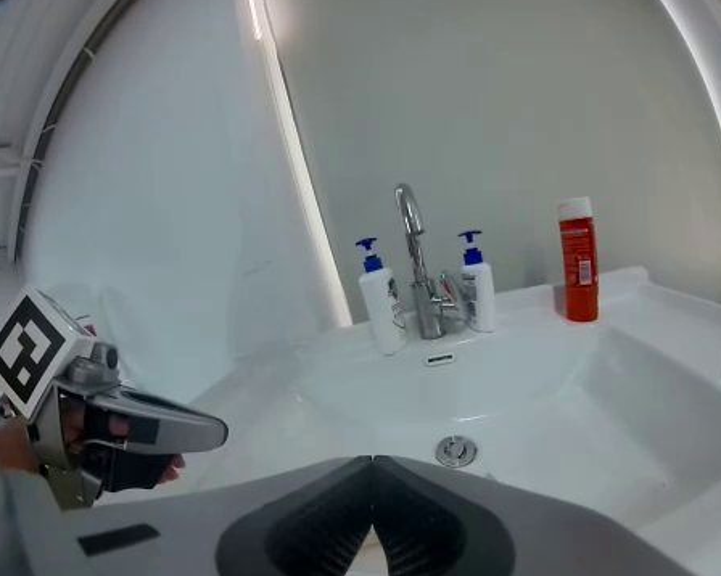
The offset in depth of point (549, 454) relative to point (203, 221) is -14 inches.
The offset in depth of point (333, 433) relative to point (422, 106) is -6 inches.
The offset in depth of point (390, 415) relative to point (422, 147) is -7 inches.
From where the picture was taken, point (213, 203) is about 23 inches away.
